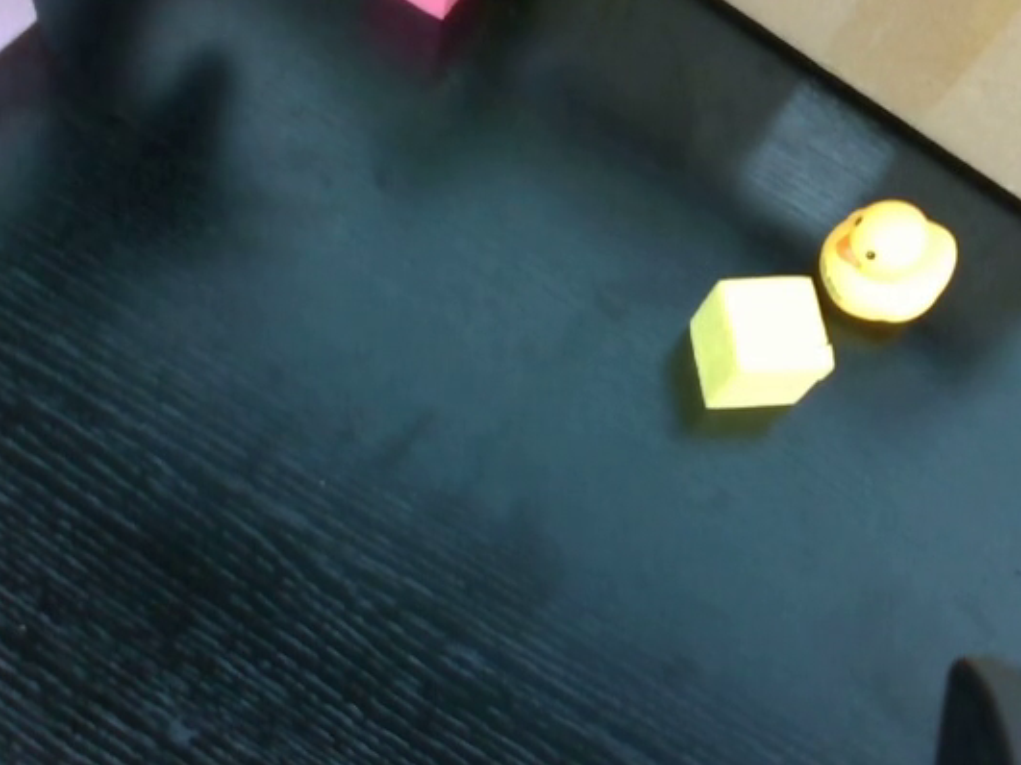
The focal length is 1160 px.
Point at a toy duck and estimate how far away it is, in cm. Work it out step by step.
Location: (885, 260)
Edges: (837, 227), (936, 301)
Size in the image = sqrt((936 - 837)^2 + (301 - 227)^2) = 124 px
Physical size ≈ 4.7 cm
Distance = focal length * physical size / size in the image = 1160 * 4.7 / 124 = 44.0 cm
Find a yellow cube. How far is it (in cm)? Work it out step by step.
Location: (762, 345)
Edges: (693, 346), (828, 338)
Size in the image = sqrt((828 - 693)^2 + (346 - 338)^2) = 135 px
Physical size ≈ 5.0 cm
Distance = focal length * physical size / size in the image = 1160 * 5.0 / 135 = 43.0 cm
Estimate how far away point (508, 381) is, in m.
0.417
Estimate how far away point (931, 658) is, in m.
0.417
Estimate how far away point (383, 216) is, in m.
0.429
